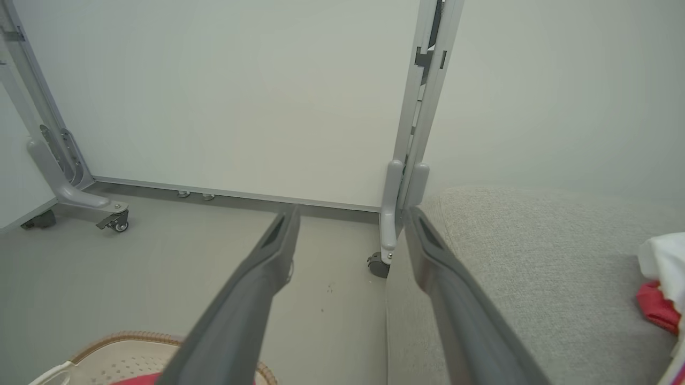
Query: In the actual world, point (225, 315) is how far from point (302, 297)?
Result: 573mm
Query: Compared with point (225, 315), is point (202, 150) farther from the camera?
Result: yep
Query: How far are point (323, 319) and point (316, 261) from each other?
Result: 162mm
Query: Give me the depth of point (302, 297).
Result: 595mm
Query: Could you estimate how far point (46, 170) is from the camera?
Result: 660mm
